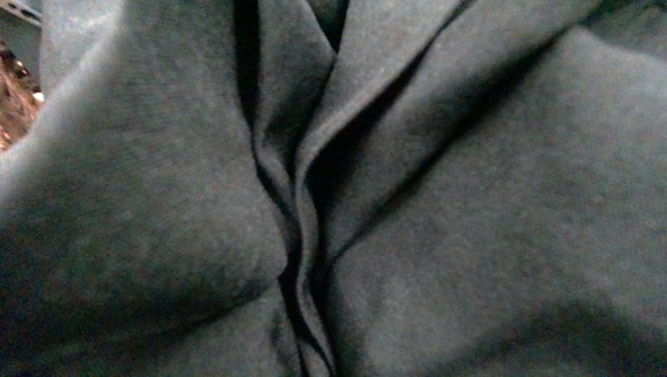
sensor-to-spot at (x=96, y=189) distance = 4.7 cm
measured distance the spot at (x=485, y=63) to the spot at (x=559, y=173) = 2.0 cm
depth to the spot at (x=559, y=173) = 4.9 cm
